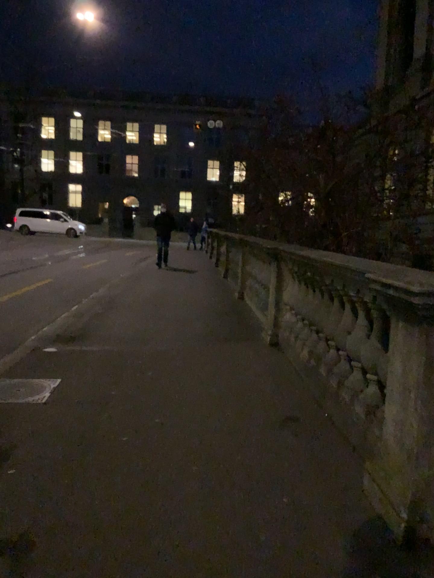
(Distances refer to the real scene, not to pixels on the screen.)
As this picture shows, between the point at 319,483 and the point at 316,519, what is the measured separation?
298 mm

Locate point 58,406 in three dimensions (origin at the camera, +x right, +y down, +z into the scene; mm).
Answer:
(-1090, 859, 3361)

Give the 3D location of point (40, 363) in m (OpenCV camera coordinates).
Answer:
(-1.55, 0.72, 4.29)

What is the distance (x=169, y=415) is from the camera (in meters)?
3.24

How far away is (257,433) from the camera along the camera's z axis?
2982mm

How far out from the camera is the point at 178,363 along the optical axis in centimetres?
439

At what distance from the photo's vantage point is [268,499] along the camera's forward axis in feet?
7.48

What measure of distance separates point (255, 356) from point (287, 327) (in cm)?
46

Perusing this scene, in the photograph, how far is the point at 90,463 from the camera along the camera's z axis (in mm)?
2590

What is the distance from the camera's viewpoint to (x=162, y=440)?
2.88 meters

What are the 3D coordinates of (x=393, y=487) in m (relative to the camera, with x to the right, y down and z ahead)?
(0.74, 0.85, 2.02)

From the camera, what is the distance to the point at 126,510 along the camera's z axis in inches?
85.7

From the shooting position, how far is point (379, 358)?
2.75m

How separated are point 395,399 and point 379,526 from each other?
0.53m

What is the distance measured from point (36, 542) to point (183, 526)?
60 centimetres

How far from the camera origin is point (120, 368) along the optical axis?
423 cm

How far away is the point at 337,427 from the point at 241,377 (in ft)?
3.76

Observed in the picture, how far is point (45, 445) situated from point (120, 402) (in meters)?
0.74
